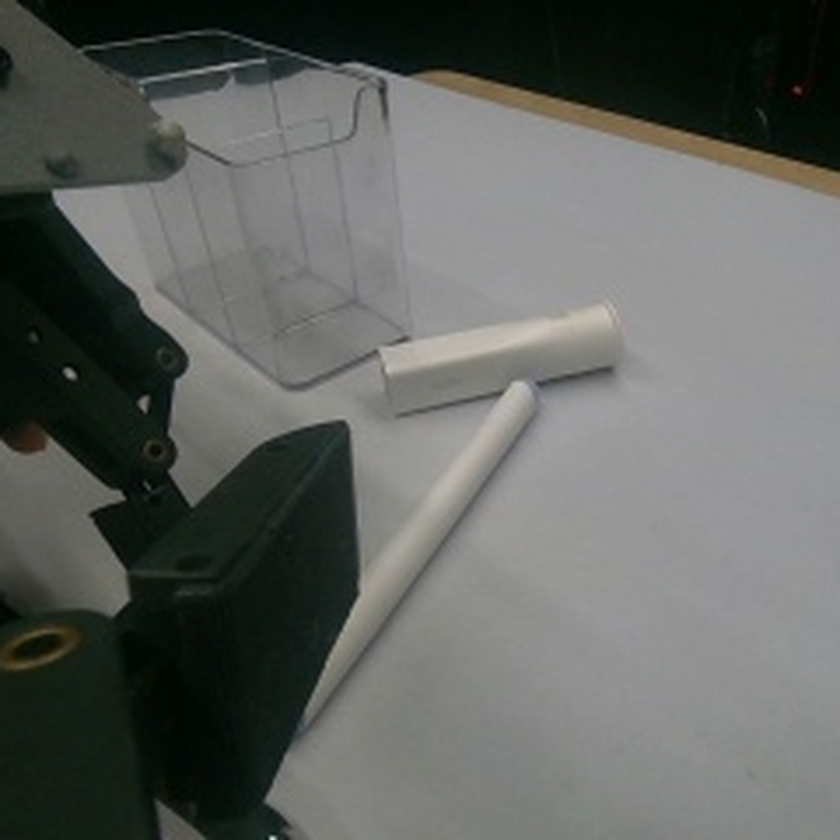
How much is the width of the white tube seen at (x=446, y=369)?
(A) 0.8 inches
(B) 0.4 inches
(A)

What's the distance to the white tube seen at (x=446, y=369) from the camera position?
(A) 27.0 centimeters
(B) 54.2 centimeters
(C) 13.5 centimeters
(A)

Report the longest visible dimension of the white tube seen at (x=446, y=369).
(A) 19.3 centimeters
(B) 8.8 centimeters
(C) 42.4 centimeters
(B)

